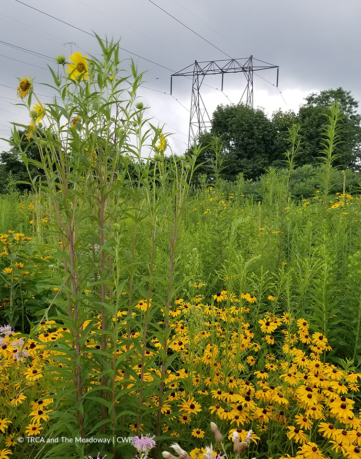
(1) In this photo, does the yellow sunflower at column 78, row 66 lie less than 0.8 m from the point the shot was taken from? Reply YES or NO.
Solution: NO
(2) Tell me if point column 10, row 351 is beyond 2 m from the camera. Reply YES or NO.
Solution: NO
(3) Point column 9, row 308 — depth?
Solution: Around 1.58 m.
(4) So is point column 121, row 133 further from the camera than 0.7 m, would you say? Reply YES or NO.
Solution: YES
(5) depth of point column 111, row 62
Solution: Around 1.25 m.
